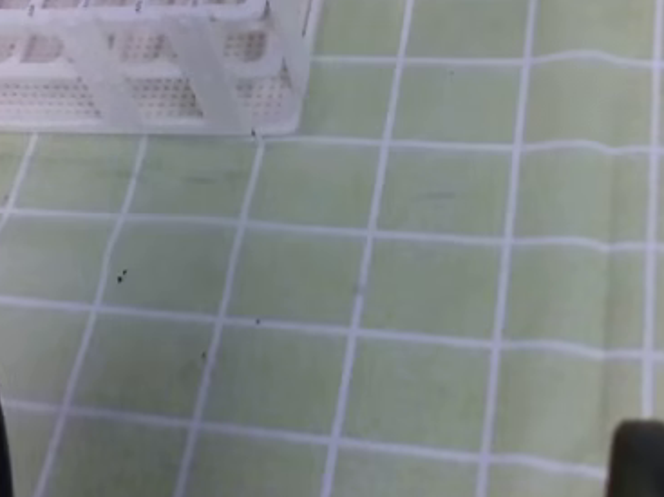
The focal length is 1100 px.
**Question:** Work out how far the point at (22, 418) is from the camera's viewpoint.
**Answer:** 14.6 in.

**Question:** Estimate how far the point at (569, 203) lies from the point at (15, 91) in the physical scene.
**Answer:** 8.6 in.

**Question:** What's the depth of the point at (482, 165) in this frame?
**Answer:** 15.7 in.

